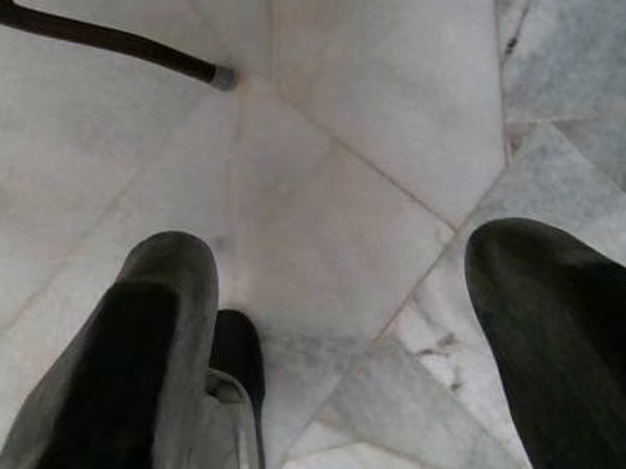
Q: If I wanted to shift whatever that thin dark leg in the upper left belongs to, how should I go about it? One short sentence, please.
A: Lift it gently rather than dragging it, so the tip doesn't scrape the stone floor.
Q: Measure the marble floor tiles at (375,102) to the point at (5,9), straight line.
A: I'd say 381 millimetres.
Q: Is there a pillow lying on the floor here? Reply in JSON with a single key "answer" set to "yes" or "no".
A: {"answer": "no"}
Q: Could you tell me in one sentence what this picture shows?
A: It looks down past two dark, rounded gripper fingers at a pale, veined stone-tiled floor, with a thin dark leg with a grey tip at the upper left and a dark, rounded shape partly hidden behind the left finger.
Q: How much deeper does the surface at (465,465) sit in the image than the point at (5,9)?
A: Depth difference is 150 millimetres.
